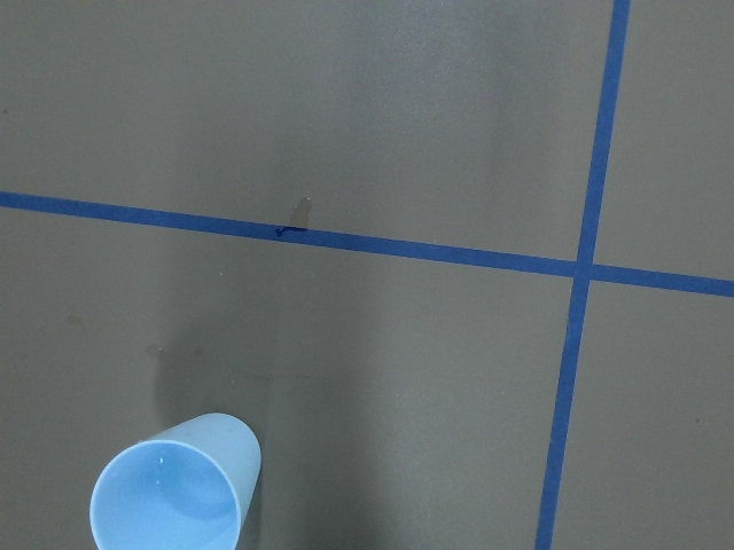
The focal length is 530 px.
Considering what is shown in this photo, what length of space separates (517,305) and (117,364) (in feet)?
0.846

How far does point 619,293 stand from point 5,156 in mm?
399

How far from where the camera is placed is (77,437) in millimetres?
346

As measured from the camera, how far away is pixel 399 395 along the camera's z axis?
333mm

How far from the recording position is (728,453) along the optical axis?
12.79 inches

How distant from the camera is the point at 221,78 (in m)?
0.331

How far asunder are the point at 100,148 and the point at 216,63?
0.301 feet

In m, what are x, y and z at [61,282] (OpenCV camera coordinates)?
(-0.198, 0.006, 0.342)

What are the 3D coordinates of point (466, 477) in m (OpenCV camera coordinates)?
(0.062, 0.129, 0.334)

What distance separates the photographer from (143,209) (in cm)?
33.6

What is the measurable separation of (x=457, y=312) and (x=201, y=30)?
238 mm

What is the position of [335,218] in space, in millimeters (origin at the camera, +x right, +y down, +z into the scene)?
(-20, -34, 331)

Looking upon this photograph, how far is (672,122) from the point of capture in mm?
318

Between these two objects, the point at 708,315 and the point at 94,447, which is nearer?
the point at 708,315

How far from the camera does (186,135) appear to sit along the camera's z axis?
1.093ft

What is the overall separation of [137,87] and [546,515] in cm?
37.3

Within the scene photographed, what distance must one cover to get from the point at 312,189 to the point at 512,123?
129 mm

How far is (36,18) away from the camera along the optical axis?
0.335m

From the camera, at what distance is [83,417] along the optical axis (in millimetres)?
345
